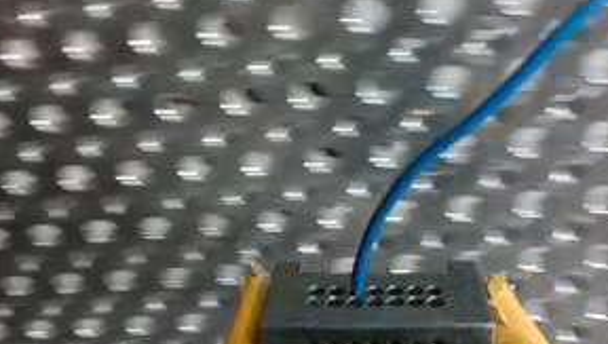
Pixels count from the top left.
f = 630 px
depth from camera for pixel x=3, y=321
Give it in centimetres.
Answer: Roughly 24.7 centimetres.
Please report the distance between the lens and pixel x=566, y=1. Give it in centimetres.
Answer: Roughly 15.8 centimetres.
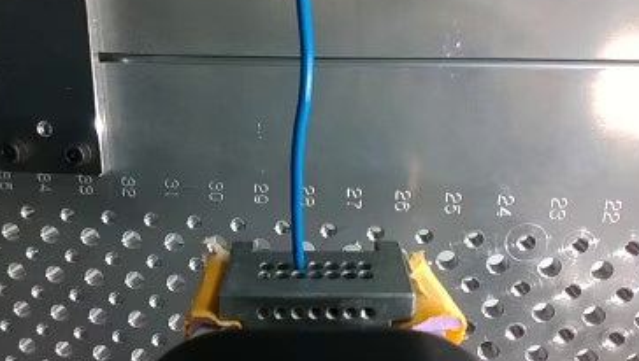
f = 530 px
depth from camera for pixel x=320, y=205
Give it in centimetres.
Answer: Roughly 22.4 centimetres.
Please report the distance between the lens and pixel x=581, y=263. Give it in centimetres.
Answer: Roughly 21.5 centimetres.
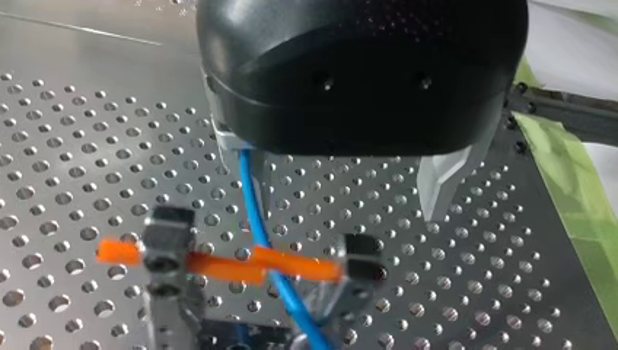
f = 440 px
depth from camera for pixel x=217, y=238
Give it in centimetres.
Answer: Roughly 24.9 centimetres.
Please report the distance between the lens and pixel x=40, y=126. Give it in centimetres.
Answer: Roughly 27.3 centimetres.
